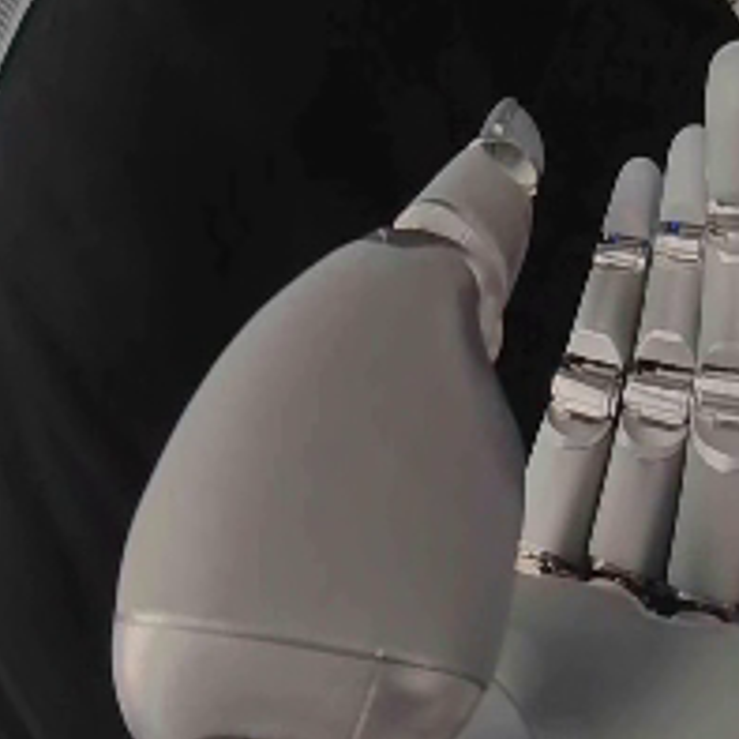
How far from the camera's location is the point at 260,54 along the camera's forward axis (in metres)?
0.716

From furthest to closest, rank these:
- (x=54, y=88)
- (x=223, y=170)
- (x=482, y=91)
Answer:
(x=54, y=88), (x=223, y=170), (x=482, y=91)

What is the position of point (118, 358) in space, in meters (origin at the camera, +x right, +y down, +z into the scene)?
(-0.402, -0.005, 0.787)

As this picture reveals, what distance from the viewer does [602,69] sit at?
20.82 inches

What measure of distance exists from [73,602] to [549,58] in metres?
1.000

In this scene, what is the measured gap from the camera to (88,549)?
79.7 centimetres

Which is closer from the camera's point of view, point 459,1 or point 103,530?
point 459,1

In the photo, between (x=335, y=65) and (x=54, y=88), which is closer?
(x=335, y=65)

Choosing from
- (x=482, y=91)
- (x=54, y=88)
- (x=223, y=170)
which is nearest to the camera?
(x=482, y=91)

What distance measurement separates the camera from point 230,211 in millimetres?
720

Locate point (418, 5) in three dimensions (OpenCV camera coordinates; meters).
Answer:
(0.053, -0.391, 0.621)

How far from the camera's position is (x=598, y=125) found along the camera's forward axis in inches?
21.00

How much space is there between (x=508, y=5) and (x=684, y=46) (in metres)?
0.233

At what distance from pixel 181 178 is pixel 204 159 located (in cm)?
4.6

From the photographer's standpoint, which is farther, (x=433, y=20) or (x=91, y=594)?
(x=91, y=594)

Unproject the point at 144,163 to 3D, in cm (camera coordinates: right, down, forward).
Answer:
(-38.0, -25.6, 79.1)

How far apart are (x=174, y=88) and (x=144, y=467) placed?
1.570 ft

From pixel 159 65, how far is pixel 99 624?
745 millimetres

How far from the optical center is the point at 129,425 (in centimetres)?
77.3

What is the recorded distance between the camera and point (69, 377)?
82.7 cm

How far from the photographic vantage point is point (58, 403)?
0.835 meters

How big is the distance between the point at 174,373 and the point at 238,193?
22.7 cm

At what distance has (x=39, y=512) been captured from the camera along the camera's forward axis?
84.3 centimetres
